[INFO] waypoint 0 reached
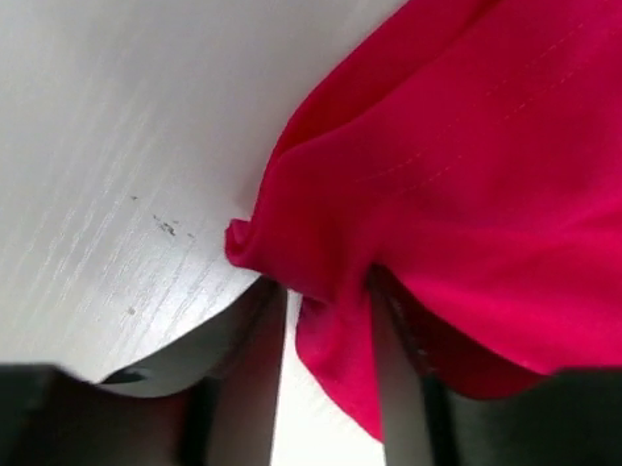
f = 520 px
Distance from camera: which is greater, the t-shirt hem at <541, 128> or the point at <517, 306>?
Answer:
the point at <517, 306>
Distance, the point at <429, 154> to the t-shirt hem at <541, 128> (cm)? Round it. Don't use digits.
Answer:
three centimetres
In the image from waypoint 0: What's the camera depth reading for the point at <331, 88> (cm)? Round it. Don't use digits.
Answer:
twelve centimetres
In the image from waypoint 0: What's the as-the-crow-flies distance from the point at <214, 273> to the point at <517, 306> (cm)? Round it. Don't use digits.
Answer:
nine centimetres
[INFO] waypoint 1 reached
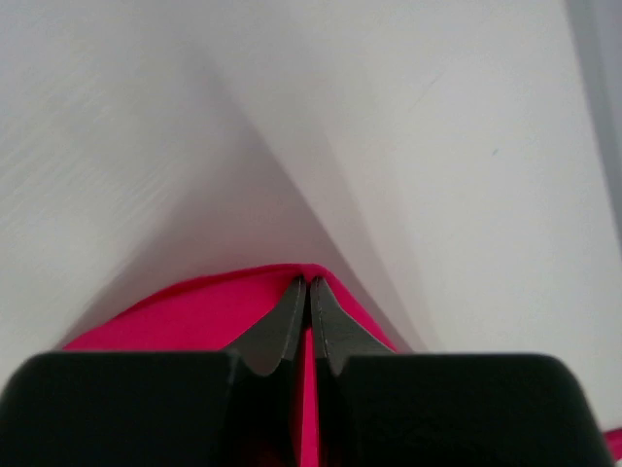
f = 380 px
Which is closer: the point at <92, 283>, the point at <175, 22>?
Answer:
the point at <175, 22>
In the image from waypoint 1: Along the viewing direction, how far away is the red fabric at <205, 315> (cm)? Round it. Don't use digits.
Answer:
twenty centimetres
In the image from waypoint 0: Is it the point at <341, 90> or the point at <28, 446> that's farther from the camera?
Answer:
the point at <341, 90>
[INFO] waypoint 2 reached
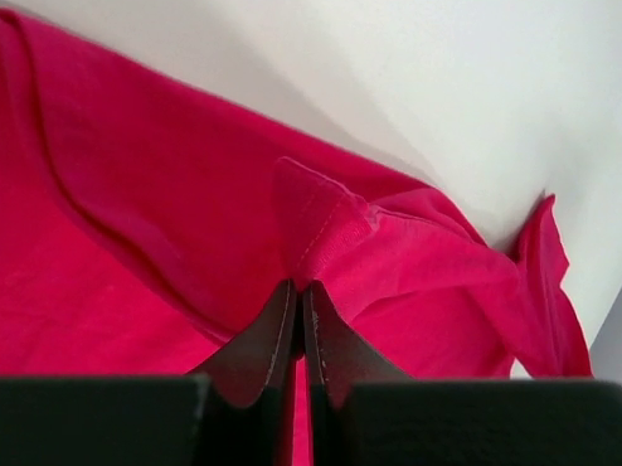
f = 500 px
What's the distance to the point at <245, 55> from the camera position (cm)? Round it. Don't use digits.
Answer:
twenty-four centimetres
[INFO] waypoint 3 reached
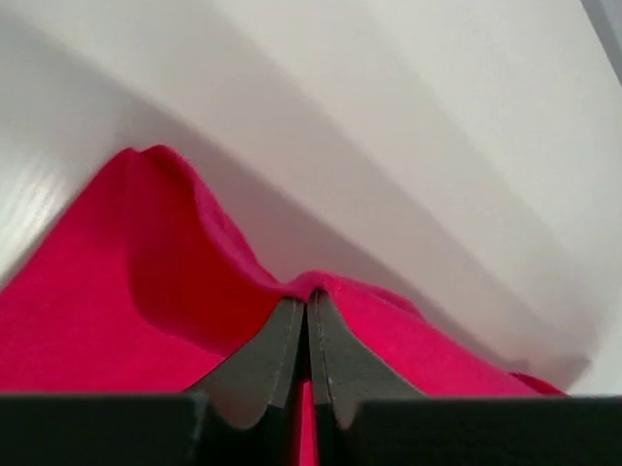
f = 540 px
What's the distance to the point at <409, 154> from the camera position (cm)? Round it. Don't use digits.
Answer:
thirty-four centimetres
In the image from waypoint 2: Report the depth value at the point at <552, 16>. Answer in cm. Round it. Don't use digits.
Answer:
forty-one centimetres
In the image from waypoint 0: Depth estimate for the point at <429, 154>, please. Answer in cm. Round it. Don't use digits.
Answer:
twelve centimetres
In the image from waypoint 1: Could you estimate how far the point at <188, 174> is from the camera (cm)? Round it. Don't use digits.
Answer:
twenty centimetres
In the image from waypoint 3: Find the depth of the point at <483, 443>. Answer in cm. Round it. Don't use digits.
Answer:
three centimetres
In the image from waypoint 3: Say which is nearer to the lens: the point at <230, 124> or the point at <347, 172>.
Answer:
the point at <230, 124>
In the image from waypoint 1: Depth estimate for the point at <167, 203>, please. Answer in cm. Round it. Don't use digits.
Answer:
twenty-one centimetres
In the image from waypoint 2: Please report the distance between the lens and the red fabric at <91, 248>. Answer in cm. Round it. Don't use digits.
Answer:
twenty-two centimetres
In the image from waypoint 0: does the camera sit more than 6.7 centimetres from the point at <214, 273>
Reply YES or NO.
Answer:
YES
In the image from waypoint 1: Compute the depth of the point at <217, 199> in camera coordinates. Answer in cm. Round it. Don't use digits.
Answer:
twenty-one centimetres
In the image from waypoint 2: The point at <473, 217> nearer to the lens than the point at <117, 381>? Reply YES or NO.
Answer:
NO
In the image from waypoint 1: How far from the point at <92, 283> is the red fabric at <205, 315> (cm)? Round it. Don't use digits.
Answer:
seven centimetres
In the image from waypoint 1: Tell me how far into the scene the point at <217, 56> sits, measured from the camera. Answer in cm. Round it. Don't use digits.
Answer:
nineteen centimetres
